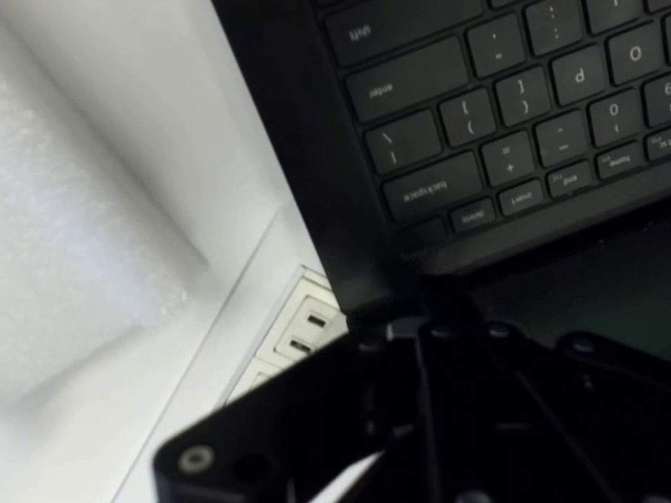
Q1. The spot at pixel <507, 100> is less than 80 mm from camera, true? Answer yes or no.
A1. No.

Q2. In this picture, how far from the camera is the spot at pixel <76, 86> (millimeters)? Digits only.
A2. 164

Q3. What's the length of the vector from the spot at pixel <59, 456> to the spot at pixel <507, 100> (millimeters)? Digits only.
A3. 220

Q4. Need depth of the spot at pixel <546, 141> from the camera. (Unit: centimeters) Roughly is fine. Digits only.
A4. 17

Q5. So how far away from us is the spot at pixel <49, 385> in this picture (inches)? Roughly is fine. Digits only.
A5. 8

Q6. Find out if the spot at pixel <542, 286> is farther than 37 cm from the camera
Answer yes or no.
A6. No.

